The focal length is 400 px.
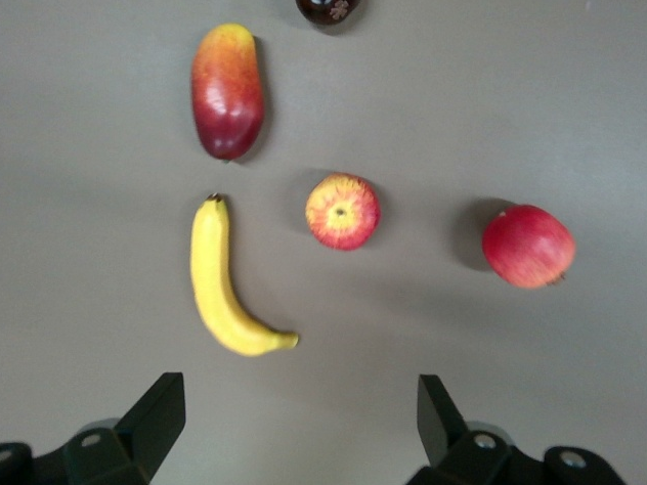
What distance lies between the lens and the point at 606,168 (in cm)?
39.1

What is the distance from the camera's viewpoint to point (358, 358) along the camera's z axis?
46.7 centimetres

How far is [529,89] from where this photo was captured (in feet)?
1.25

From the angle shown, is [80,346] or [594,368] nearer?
[594,368]

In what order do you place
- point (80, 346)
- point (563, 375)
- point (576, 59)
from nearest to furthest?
point (576, 59)
point (563, 375)
point (80, 346)

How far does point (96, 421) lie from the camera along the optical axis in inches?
20.54

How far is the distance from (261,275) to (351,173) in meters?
0.15

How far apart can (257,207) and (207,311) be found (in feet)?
0.41

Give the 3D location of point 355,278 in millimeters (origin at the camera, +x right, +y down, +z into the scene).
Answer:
(36, 41, 443)

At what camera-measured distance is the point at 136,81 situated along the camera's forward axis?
0.41m

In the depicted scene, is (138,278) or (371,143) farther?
(138,278)

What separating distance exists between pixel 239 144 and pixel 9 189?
289 mm

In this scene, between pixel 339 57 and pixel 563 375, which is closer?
pixel 339 57

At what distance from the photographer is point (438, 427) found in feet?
0.40

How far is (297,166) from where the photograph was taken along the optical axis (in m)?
0.42

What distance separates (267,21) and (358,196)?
19.5 centimetres

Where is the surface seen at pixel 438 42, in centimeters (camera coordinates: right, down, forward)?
(11.0, -19.1, 37.6)

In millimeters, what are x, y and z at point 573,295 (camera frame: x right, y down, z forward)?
(272, 57, 425)

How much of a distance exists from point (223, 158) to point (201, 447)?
382 mm

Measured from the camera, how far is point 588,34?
1.194 feet

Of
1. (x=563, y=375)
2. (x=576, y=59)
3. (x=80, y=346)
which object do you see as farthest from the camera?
(x=80, y=346)

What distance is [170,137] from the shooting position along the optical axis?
42.2 cm

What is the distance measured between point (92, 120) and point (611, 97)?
1.720 ft
